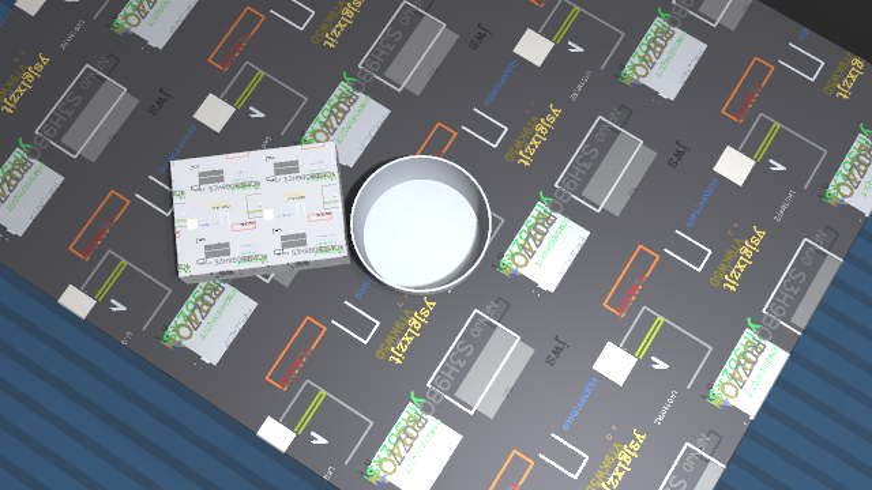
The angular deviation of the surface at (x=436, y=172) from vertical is 9 degrees.
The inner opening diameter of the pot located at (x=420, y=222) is 15.3cm.
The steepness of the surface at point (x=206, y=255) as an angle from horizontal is 0 degrees.
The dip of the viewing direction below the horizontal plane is 77 degrees.
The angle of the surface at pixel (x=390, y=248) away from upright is 90 degrees.
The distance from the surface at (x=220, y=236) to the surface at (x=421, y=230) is 23.2cm.
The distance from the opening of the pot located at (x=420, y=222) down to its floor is 6.1cm.
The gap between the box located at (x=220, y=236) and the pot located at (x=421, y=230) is 0.8cm.
